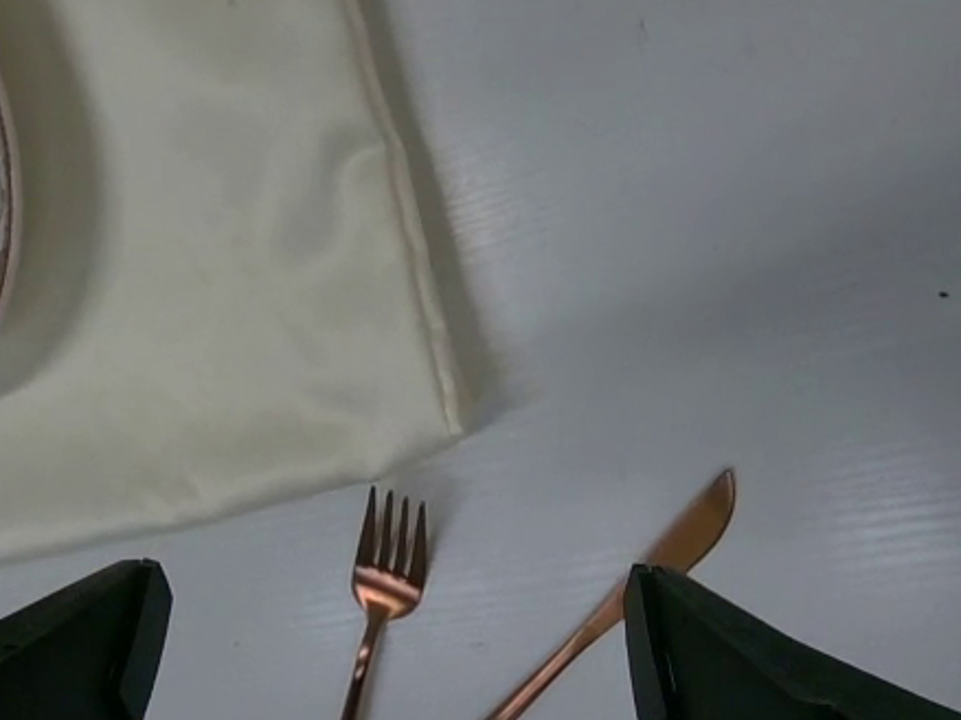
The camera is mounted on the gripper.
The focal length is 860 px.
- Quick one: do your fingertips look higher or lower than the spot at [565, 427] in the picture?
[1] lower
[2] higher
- 1
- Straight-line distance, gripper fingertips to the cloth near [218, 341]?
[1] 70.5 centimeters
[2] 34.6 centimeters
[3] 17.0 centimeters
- 3
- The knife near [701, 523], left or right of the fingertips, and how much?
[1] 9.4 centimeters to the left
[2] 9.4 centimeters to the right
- 2
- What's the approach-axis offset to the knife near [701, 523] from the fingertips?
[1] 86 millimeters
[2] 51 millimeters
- 1
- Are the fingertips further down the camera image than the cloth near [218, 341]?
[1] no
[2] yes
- 2
